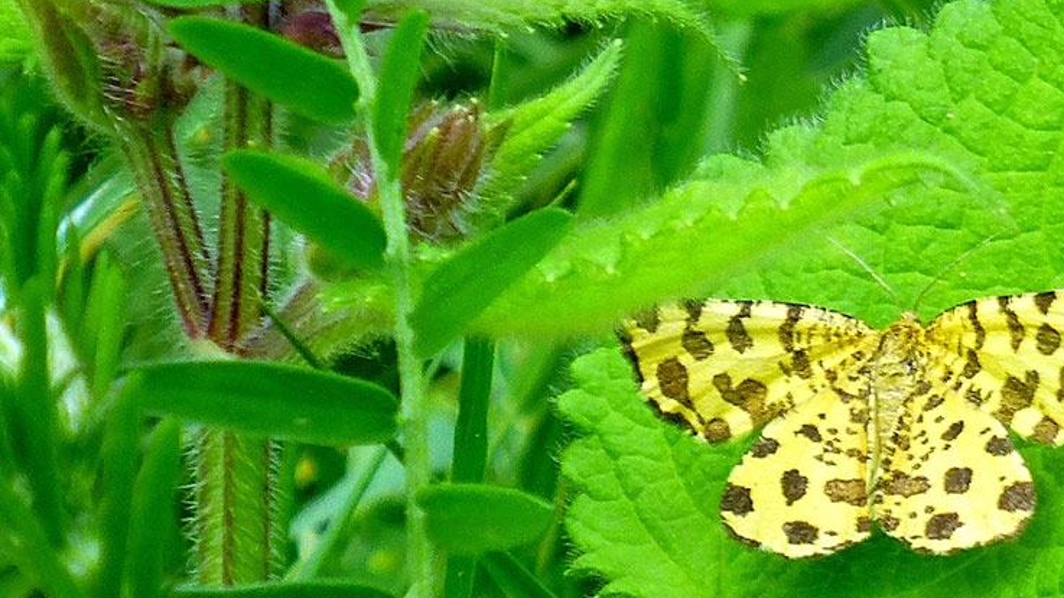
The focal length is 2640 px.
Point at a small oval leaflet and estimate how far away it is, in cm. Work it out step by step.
Pixel: (267, 399)
Opposite edges: (127, 380), (394, 418)
Apparent span = √((394 - 127)² + (418 - 380)²) = 270 px
Physical span ≈ 1.8 cm
Distance from the camera = focal length × physical span / apparent span = 2640 × 1.8 / 270 = 17.6 cm
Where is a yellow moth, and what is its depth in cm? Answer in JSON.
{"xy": [879, 409], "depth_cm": 20.3}
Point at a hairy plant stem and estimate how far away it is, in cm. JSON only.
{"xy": [236, 457], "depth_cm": 20.1}
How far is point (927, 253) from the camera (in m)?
0.22
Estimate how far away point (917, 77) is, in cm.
21.9
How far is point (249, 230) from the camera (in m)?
0.20
